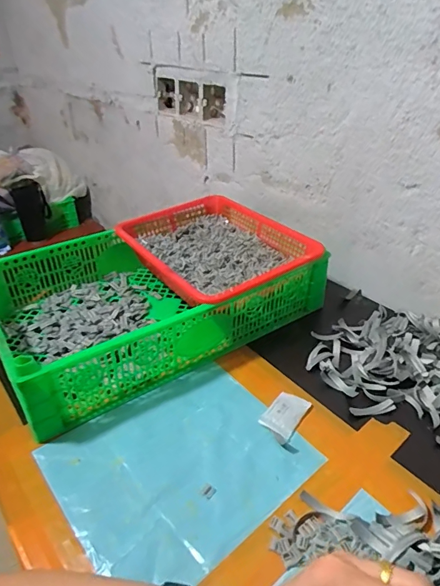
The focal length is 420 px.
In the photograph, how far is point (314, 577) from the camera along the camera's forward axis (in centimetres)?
25.2

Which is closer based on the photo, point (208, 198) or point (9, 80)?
point (208, 198)

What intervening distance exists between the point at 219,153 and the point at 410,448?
26.46 inches

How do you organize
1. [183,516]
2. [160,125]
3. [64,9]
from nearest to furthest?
[183,516] → [160,125] → [64,9]

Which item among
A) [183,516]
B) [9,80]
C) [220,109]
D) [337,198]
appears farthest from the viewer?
[9,80]

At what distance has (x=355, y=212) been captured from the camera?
69.1 centimetres

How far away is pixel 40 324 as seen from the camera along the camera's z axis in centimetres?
62.0

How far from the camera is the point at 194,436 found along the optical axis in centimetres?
47.7

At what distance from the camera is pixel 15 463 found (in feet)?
1.459

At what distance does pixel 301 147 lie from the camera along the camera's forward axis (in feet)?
2.398

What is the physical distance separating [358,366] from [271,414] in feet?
0.503

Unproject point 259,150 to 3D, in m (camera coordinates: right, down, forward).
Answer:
(0.075, -0.273, 0.801)

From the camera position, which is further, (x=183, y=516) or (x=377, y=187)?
(x=377, y=187)

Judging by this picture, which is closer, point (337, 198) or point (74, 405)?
point (74, 405)

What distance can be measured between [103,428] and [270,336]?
27.1cm

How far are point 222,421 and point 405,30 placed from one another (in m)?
0.542

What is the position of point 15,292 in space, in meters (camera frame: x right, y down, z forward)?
(-0.323, 0.000, 0.661)

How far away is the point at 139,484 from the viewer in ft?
1.411

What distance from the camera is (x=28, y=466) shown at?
0.445m

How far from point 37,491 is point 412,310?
1.909 ft

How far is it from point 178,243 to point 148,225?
0.063 meters

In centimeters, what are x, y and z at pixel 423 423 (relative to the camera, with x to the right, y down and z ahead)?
(23.9, 15.4, 49.1)

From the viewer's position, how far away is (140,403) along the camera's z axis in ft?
1.720
